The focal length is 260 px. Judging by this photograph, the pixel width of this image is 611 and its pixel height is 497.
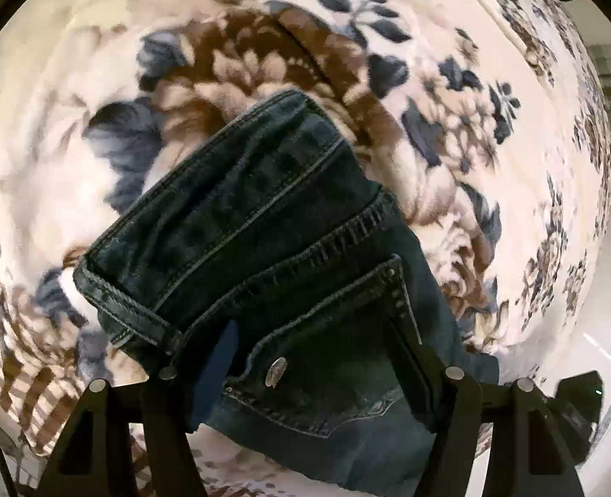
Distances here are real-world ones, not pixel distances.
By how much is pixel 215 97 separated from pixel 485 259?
0.962 feet

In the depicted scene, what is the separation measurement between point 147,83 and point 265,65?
81mm

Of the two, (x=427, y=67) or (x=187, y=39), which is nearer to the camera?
(x=187, y=39)

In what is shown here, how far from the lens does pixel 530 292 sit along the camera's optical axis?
0.30m

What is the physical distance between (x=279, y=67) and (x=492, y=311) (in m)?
0.35

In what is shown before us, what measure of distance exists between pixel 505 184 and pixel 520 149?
0.225 ft

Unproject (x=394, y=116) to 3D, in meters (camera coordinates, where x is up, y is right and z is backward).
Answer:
(0.101, 0.068, -0.176)

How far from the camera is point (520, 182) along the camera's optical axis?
0.25m

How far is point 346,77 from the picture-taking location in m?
0.16

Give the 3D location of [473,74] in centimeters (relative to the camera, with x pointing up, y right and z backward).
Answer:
(18.7, 18.1, -19.2)

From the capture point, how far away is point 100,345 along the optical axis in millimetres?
141

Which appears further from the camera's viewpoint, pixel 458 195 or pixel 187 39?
pixel 458 195

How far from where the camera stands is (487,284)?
24.9 cm

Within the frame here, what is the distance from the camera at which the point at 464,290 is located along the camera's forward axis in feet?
0.77

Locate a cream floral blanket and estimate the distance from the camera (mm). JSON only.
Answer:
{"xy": [457, 101], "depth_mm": 192}

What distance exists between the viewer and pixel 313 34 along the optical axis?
0.475 feet

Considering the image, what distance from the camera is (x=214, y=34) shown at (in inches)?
4.99

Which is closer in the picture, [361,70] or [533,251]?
[361,70]
